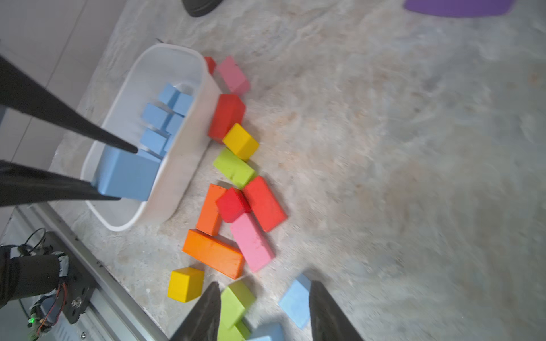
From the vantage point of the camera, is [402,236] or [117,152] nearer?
[117,152]

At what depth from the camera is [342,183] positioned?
0.707 ft

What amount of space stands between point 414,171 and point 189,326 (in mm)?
224

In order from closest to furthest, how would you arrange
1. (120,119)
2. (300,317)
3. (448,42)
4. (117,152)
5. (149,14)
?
1. (117,152)
2. (300,317)
3. (448,42)
4. (120,119)
5. (149,14)

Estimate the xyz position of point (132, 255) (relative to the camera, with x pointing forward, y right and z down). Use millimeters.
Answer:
(317, -219, 115)

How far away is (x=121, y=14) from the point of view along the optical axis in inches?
20.25

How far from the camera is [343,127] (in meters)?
0.228

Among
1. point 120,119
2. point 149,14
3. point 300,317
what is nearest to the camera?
point 300,317

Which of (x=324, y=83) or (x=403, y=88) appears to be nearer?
(x=403, y=88)

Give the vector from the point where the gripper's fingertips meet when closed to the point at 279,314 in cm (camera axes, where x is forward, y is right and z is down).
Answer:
(11.7, 1.6, 8.8)

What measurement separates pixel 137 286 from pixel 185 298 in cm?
12.7

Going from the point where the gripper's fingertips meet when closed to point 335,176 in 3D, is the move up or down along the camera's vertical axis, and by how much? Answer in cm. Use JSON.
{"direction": "up", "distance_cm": 5.5}

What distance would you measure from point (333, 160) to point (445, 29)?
17.6 cm

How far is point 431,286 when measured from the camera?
0.558ft

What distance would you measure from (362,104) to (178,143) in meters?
0.226

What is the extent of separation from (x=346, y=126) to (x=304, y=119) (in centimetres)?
5.3

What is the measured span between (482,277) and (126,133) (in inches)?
18.61

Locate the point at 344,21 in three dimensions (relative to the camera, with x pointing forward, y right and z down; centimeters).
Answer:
(25.5, 10.7, -19.9)

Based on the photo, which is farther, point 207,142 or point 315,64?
point 207,142

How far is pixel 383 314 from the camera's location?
0.179 metres

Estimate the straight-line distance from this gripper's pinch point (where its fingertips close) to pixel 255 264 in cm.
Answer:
13.0

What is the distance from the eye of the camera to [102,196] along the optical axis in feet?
0.494

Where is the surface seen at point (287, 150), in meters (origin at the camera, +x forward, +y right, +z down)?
(0.249, 0.029, -0.036)

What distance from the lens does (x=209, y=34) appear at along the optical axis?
0.356 m

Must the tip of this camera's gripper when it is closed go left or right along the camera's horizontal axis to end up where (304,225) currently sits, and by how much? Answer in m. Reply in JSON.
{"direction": "right", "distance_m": 0.045}

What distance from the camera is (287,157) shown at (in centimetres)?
24.7

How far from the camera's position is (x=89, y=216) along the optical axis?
38.4cm
